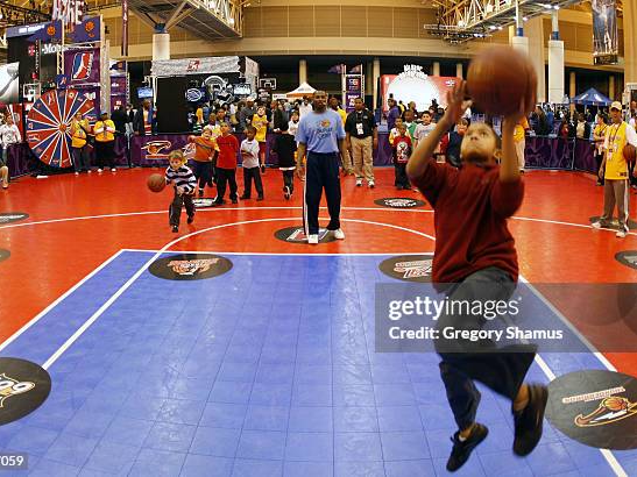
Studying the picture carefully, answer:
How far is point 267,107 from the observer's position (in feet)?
75.3

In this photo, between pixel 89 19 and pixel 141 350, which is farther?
pixel 89 19

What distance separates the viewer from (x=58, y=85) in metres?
19.5

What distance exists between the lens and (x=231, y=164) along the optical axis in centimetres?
1259

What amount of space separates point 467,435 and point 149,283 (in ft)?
16.2

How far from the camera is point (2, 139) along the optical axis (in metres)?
16.2

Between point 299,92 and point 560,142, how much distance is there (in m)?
15.0

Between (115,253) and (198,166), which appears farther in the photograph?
(198,166)

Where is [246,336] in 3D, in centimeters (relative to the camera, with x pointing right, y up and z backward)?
(-65, -89, -570)

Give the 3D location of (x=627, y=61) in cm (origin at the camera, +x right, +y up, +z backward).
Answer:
(1506, 867, -3101)

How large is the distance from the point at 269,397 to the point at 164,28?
27.2 m

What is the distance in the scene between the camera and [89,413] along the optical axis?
4.31 m

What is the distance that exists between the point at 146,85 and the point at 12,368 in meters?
26.1

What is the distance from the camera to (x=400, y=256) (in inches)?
335

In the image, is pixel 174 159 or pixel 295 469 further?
pixel 174 159

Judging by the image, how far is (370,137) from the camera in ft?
49.0

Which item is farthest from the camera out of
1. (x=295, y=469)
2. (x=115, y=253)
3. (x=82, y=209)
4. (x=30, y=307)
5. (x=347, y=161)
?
(x=347, y=161)

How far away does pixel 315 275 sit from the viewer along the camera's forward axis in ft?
25.1

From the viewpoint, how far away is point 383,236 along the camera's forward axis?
32.0ft

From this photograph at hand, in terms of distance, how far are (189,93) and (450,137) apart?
16.2m

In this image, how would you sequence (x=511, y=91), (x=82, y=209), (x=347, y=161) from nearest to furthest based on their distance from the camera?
(x=511, y=91) → (x=82, y=209) → (x=347, y=161)

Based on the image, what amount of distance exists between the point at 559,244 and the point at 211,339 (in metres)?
5.70

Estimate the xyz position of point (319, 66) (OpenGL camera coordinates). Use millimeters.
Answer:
(82, 12429, -45692)
